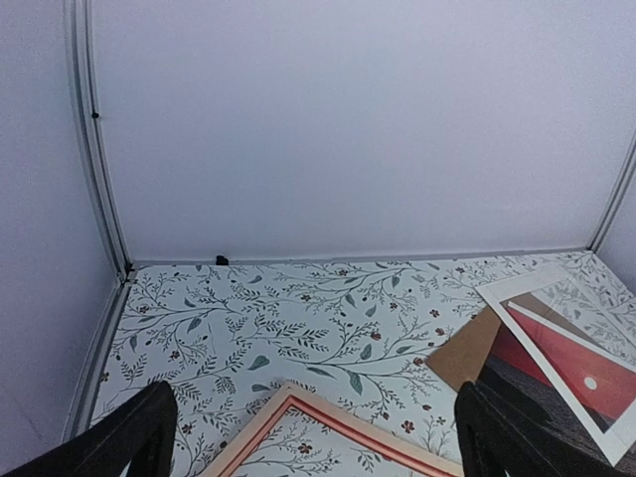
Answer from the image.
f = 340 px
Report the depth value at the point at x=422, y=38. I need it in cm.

The point at x=422, y=38 sits about 43.9cm away.

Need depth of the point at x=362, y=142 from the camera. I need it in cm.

About 52.5cm from the camera.

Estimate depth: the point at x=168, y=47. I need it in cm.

That's 39.8cm.

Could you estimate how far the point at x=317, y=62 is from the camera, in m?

Looks like 0.445m.

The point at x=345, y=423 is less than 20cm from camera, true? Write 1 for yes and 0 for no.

0

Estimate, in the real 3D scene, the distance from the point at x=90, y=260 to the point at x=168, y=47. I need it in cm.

About 35.5cm apart.

